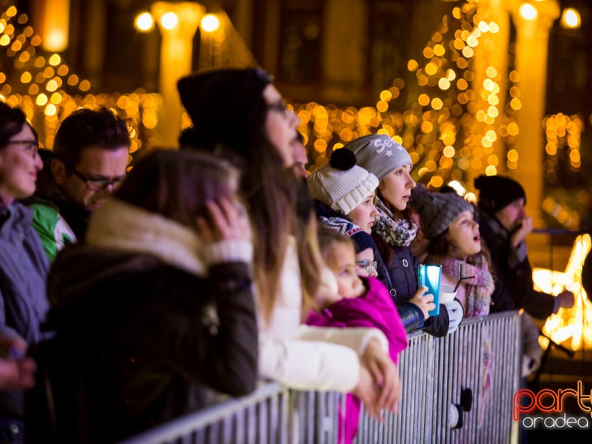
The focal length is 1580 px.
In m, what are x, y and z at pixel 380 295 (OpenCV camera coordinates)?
(0.29, 0.25, 5.32)

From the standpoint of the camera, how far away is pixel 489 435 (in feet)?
28.9

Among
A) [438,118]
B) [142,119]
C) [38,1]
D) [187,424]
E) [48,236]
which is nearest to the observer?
[187,424]

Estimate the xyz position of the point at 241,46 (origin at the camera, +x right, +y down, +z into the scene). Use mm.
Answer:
(-846, -2716, 24376)

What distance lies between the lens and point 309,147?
46.5m

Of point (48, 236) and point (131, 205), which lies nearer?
point (131, 205)

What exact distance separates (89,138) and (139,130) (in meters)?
39.1

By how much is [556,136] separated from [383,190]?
48451 mm

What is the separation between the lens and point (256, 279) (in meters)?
3.98

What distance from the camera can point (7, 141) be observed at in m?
5.50

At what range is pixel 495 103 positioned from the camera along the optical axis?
81.1 feet

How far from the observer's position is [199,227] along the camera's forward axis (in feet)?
12.2

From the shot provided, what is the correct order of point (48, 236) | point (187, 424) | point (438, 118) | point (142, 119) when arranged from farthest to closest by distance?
point (142, 119), point (438, 118), point (48, 236), point (187, 424)

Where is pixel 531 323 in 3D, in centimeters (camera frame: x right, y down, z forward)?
(153, 66, 1025)

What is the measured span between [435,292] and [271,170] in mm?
2464

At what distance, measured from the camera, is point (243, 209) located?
387cm

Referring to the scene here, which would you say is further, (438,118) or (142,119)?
(142,119)

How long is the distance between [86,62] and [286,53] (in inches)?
260

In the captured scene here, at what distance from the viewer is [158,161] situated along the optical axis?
379cm

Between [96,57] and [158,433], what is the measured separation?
49.2 meters

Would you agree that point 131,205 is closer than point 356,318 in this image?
Yes

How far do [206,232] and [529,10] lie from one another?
23.2 m

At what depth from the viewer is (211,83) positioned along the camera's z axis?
433 cm
